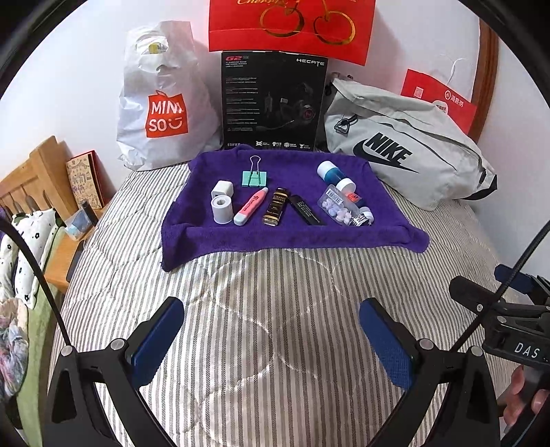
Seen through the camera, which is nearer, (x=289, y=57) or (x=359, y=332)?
(x=359, y=332)

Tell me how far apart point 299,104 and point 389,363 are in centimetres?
45.1

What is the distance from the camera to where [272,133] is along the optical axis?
0.427 m

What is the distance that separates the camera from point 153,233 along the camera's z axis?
0.949ft

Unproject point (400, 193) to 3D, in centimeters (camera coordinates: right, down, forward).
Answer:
(27.5, -9.6, 38.2)

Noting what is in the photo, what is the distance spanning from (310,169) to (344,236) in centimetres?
18.7

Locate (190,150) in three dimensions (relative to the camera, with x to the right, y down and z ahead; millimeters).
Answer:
(-169, -184, 391)

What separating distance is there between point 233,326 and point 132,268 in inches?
6.51

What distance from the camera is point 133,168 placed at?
0.385 meters

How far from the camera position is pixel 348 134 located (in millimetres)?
394

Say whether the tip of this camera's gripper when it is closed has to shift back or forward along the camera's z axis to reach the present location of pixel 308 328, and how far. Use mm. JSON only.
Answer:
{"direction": "forward", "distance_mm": 82}

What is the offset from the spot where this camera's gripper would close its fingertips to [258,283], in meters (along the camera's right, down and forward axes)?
(-0.015, 0.018, 0.117)

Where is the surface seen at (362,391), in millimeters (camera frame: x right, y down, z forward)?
(94, 158, 162)

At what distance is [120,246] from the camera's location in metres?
0.270

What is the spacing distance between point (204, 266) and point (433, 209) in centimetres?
47.0

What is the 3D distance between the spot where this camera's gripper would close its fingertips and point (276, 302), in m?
0.108

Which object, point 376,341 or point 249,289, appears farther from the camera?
point 249,289

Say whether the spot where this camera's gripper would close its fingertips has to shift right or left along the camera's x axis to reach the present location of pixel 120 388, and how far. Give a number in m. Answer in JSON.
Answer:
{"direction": "left", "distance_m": 0.049}

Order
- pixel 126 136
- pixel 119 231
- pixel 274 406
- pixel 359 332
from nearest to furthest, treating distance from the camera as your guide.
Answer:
pixel 274 406 → pixel 359 332 → pixel 119 231 → pixel 126 136

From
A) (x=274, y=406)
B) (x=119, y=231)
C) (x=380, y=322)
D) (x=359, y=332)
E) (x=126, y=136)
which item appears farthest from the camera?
(x=126, y=136)

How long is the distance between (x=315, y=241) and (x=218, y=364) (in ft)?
0.617

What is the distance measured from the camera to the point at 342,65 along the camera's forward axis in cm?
35.3

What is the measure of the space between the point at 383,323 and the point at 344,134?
428 millimetres

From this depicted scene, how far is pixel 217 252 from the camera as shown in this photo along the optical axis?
0.893 ft

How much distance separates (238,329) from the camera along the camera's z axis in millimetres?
209

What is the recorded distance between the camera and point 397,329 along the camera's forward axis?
7.4 cm
